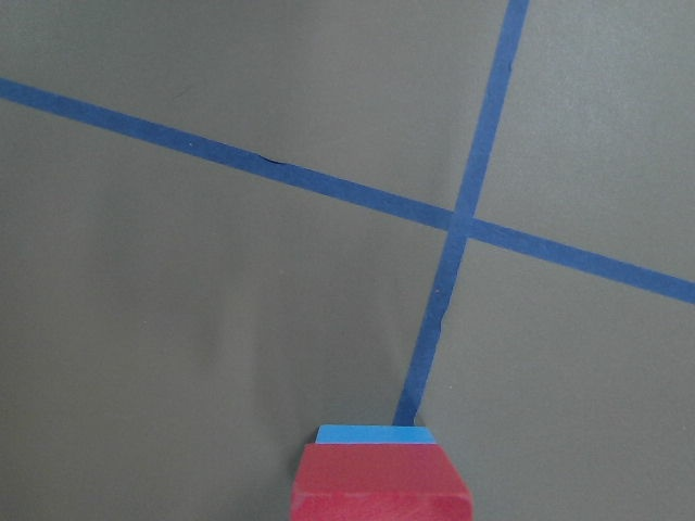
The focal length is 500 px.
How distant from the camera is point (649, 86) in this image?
24.4cm

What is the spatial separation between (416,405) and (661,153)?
16.9 cm

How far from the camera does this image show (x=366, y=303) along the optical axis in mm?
236

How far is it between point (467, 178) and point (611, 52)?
0.314 feet

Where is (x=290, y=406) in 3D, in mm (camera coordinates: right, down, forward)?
(-26, 66, 232)

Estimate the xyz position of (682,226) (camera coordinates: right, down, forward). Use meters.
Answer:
(0.159, -0.017, 0.239)

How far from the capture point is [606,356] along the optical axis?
0.769 ft

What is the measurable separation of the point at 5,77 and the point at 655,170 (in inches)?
12.47

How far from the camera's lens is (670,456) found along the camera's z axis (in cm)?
23.1

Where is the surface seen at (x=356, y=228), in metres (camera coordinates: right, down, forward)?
(0.004, -0.016, 0.239)

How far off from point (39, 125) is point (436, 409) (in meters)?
0.232

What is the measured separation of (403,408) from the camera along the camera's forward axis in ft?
0.763

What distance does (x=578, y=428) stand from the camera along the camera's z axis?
232 mm

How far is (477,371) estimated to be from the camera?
23.4cm

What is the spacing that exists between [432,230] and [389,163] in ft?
0.126

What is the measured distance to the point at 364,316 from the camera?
0.235 m

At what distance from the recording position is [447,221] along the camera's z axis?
0.784 feet

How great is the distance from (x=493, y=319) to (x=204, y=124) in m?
0.166
